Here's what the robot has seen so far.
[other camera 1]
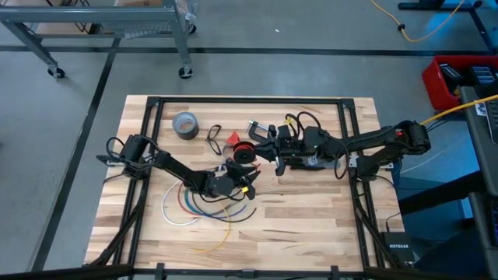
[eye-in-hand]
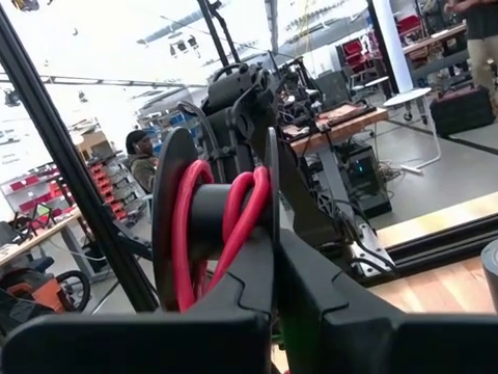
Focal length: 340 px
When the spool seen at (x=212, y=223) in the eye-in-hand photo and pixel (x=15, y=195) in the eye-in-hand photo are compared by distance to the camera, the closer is the spool seen at (x=212, y=223) in the eye-in-hand photo.
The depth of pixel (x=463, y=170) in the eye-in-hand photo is 2.69 meters.
